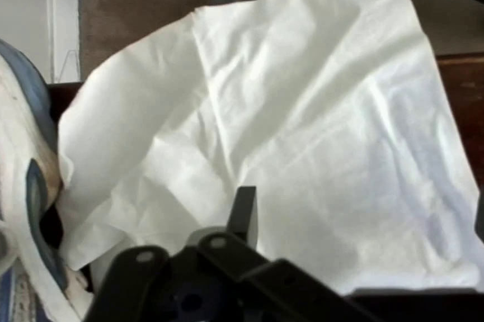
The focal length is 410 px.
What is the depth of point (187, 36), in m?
0.192
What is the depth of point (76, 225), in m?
0.196
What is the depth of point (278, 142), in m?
0.183
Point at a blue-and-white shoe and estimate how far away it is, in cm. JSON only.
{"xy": [18, 191], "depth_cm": 18.3}
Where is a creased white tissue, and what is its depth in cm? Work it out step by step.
Position in the image: (323, 123)
Edge pixels: (60, 120), (460, 137)
Size in pixels = sqrt((460 - 60)^2 + (137 - 120)^2) = 400 px
True size: about 19.2 cm
Distance from the camera = focal length * true size / size in pixels = 410 * 19.2 / 400 = 19.7 cm
